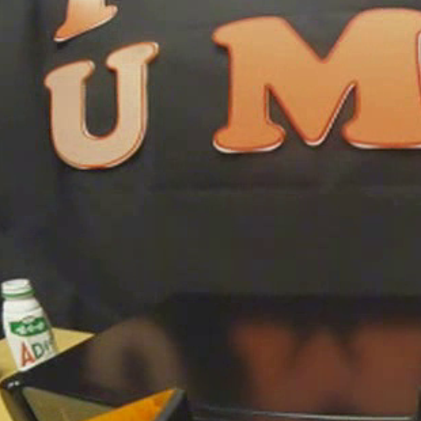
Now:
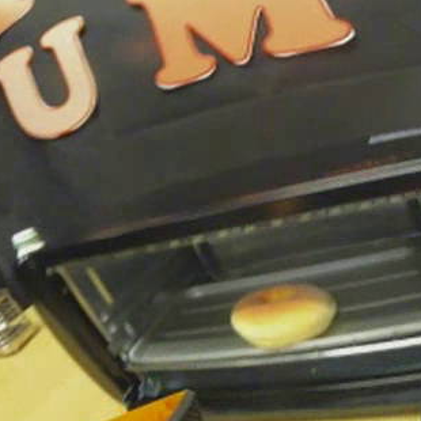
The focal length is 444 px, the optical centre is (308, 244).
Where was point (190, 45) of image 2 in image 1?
[264, 108]
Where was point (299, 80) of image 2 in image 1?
[366, 179]
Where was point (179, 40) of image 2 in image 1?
[254, 99]
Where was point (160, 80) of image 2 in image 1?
[218, 141]
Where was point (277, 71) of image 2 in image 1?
[347, 162]
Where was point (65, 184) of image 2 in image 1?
[79, 223]
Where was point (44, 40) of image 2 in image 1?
[111, 58]
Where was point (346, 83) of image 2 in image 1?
[415, 193]
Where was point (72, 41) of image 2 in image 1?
[139, 68]
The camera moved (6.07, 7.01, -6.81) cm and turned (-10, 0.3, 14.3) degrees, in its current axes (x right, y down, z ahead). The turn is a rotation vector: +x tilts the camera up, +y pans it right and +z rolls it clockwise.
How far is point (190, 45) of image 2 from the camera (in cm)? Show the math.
Match in image 1: (264, 108)
Lens distortion: too large to triangulate
Depth ≈ 71.2 cm
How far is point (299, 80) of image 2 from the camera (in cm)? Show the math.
Match in image 1: (366, 179)
Lens distortion: too large to triangulate
Depth ≈ 72.4 cm
